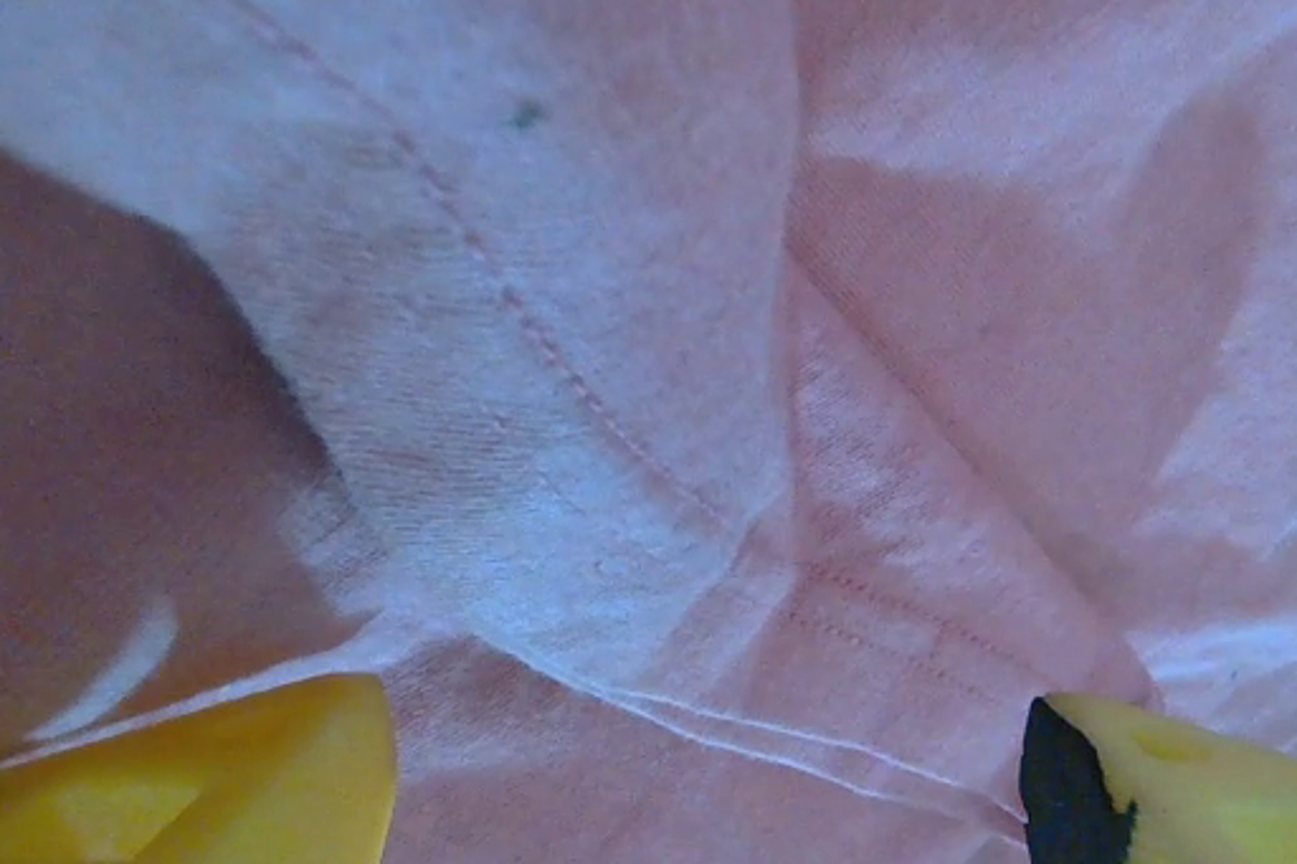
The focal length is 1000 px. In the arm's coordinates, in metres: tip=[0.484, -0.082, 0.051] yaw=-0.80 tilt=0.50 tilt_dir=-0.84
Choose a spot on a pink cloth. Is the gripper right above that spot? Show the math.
Pink cloth: at (877, 414)
Where the gripper would land: (578, 566)
Error right in the picture ≈ 0.042 m
Error up in the picture ≈ 0.009 m
Picture right, in the arm's axes = (cos(yaw), sin(yaw)) = (cos(-0.80), sin(-0.80)) = (0.697, -0.717)
Picture up, in the arm's axes = (-sin(yaw), cos(yaw)) = (0.717, 0.697)
Move = error right · picture right + error up · picture up = 0.042 · (0.697, -0.717) + 0.009 · (0.717, 0.697) = (0.036, -0.024) m
New position = tip + move = (0.484, -0.082) + (0.036, -0.024) = (0.520, -0.106) m
Distance to move = √(0.036² + (-0.024)²) = 0.043 m
Lined up (within 0.02 m)? 0.043 ≥ 0.02, so no
